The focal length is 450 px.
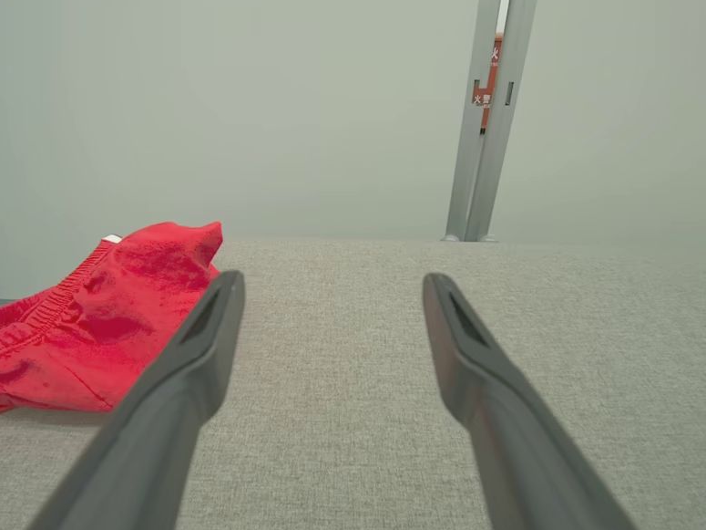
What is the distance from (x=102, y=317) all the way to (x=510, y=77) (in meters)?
0.666

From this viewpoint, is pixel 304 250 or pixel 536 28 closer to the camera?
pixel 304 250

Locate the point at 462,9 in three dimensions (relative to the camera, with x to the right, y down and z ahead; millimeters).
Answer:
(158, -368, 643)

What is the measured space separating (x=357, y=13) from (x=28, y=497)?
2.200ft

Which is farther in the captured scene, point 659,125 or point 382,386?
point 659,125

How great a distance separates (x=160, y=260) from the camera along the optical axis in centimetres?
27.7

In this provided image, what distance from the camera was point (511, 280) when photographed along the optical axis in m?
0.407

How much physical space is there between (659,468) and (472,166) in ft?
1.908

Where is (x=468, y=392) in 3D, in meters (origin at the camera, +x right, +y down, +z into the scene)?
(0.021, 0.023, 0.080)

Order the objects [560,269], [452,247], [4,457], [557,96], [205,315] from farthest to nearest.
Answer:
1. [557,96]
2. [452,247]
3. [560,269]
4. [4,457]
5. [205,315]

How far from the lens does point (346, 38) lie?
654 mm

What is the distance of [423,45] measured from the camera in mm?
663

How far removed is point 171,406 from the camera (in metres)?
0.069

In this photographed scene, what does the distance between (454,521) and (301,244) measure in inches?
12.08

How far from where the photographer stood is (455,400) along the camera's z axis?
0.085 meters

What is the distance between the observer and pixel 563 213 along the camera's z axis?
2.609ft

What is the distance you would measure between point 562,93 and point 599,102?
2.44 inches

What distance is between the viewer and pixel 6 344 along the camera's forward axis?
0.809ft

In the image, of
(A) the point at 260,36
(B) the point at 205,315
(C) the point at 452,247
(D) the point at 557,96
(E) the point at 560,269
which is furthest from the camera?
(D) the point at 557,96

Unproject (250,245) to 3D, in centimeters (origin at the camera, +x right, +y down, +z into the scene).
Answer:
(-10.7, -2.0, 45.7)

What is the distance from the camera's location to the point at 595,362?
31.0 cm

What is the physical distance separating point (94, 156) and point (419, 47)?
55.7 cm
